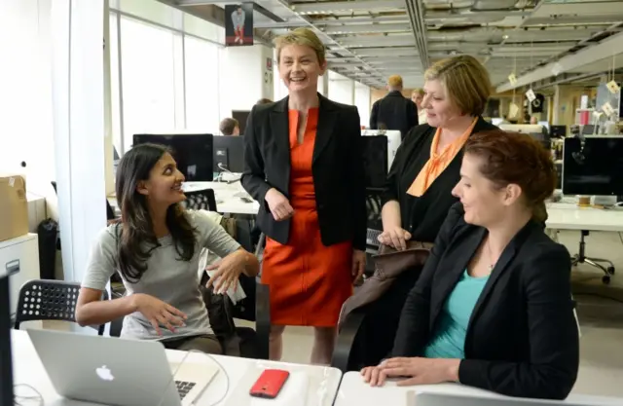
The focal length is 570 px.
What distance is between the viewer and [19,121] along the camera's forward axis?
4.97 metres

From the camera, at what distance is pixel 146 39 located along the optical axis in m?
7.93

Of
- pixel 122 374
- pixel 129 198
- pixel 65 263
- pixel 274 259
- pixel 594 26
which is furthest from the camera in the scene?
pixel 594 26

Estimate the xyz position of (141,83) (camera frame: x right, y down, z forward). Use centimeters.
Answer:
(-230, -162, 769)

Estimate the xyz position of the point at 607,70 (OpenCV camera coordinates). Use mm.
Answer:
(7260, -3243, 13914)

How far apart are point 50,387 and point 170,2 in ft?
20.6

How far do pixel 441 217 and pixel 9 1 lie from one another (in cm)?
443

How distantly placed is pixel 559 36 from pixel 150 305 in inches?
373

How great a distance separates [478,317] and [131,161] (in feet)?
4.21

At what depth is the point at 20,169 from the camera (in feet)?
16.5

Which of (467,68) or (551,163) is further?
(467,68)

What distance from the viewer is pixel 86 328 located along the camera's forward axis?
2818mm

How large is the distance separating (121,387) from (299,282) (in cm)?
118

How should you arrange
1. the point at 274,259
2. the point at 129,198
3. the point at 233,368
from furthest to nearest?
the point at 274,259 > the point at 129,198 > the point at 233,368

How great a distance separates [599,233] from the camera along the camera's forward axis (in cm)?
695

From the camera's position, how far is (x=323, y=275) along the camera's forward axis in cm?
237

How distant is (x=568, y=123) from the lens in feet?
66.6

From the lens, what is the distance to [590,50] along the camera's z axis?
1100 centimetres

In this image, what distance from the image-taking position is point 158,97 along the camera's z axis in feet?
27.1

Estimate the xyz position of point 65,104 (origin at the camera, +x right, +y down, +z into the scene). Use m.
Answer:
(-1.19, -0.48, 2.76)

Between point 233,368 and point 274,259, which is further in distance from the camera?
point 274,259

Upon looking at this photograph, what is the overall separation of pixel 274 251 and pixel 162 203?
0.55 m

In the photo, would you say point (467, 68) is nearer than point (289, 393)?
No
